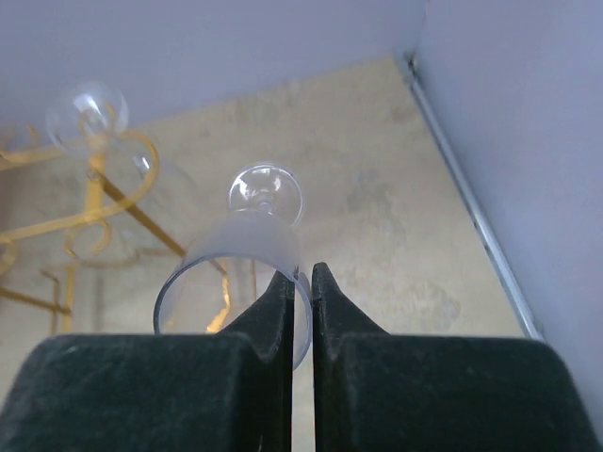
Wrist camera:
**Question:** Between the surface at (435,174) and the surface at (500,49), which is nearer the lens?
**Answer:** surface at (500,49)

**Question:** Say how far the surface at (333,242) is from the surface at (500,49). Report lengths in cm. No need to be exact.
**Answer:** 36

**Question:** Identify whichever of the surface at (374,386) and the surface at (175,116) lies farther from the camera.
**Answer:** surface at (175,116)

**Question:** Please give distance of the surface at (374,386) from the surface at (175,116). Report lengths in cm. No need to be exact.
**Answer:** 80

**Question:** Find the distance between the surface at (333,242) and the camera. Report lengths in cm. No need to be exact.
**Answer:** 61

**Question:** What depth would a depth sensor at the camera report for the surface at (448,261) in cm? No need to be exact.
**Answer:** 58

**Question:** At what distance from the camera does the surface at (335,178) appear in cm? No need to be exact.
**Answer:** 65

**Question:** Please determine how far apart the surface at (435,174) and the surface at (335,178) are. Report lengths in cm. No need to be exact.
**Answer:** 17

